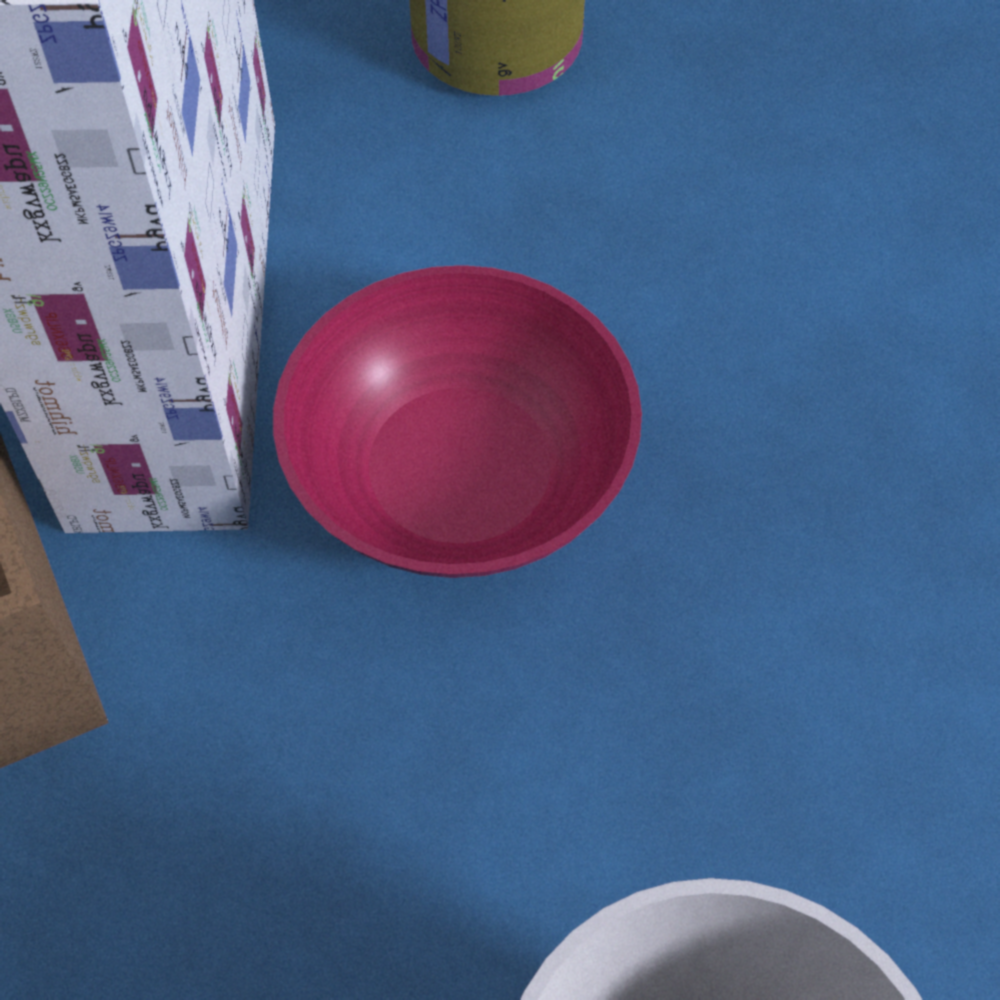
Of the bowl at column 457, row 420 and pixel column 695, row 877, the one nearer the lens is pixel column 695, row 877.
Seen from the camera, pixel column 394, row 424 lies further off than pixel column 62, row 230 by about 133 millimeters.
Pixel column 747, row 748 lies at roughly 430 millimeters from the camera.
